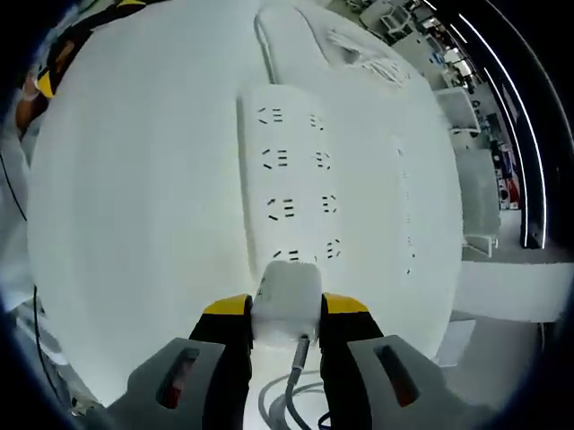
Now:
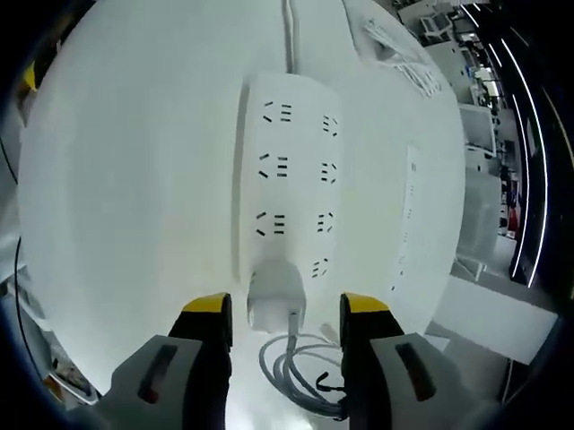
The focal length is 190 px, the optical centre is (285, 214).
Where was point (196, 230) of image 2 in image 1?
[211, 230]
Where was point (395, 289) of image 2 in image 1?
[410, 272]
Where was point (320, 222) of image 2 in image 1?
[325, 204]
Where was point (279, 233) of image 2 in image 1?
[290, 216]
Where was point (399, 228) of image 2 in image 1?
[400, 211]
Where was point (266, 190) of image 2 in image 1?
[272, 179]
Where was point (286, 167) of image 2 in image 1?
[286, 157]
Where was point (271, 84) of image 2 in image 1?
[260, 94]
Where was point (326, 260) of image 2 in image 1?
[337, 241]
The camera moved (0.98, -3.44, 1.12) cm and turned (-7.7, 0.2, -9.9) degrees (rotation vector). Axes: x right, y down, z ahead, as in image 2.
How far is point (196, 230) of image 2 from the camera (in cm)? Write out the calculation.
Same point in image 1: (211, 230)
Lens distortion: too large to triangulate
Depth by eye ≈ 15.7 cm
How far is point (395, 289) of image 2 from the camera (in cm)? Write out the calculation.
Same point in image 1: (410, 272)
Lens distortion: too large to triangulate
Depth by eye ≈ 32.0 cm
